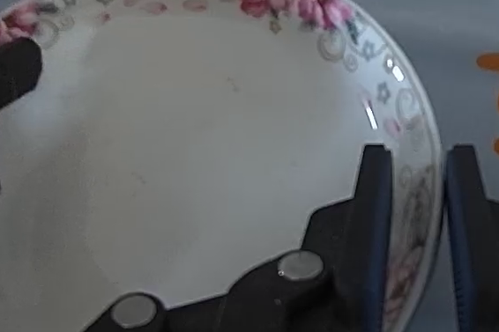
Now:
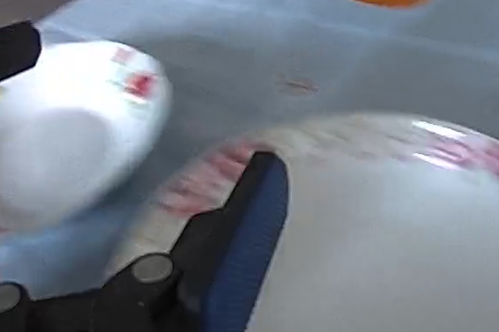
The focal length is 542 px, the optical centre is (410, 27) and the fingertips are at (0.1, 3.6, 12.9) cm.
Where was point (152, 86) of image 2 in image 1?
out of view
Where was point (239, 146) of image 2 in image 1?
[23, 11]
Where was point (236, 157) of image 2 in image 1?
[17, 23]
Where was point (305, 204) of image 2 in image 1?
[88, 69]
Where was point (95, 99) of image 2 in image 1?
out of view
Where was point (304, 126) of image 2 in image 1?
out of view
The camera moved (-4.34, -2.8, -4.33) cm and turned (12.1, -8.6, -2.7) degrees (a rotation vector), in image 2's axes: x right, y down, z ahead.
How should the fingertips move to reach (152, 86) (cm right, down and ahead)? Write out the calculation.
Same point in image 1: out of view, so can't triangulate
Depth by eye ≈ 27.6 cm
Right of the camera ≈ -14.3 cm
Down from the camera ≈ 3.3 cm
From the fingertips = (right, down, depth) - fingertips = (-14.3, 3.3, 27.6) - (0.1, 3.6, 12.9) = (-14.4, -0.3, 14.7) cm
Between the fingers? no
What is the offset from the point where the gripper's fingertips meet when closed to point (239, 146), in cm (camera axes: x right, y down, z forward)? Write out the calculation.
Same point in image 1: (23, 11)
Lens distortion: too large to triangulate
Depth by eye ≈ 22.3 cm
Right of the camera ≈ -7.4 cm
Down from the camera ≈ 5.2 cm
From the fingertips = (right, down, depth) - fingertips = (-7.4, 5.2, 22.3) - (0.1, 3.6, 12.9) = (-7.5, 1.6, 9.4) cm
Between the fingers? no
